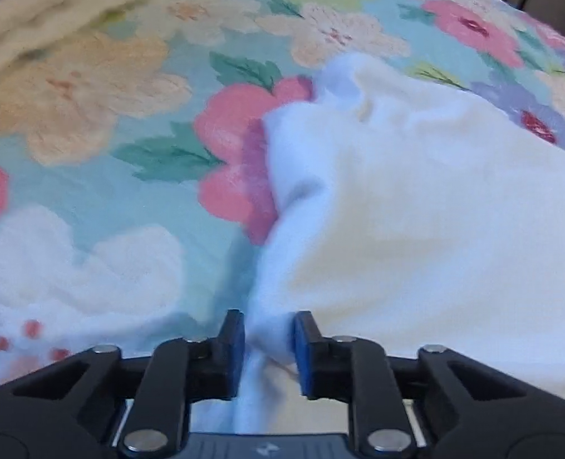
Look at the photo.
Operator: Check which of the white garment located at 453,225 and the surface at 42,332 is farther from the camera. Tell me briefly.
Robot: I'd go with the white garment located at 453,225.
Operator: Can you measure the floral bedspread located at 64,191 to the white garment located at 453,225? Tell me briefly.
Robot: Close to 22.8 centimeters.
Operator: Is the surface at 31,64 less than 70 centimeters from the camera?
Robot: yes
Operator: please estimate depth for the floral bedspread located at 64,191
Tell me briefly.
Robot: Estimated at 21.5 centimeters.
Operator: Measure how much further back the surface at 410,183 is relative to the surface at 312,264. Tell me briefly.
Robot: Around 5.7 centimeters, I think.
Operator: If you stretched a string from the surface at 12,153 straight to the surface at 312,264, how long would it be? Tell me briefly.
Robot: 19.9 centimeters or so.
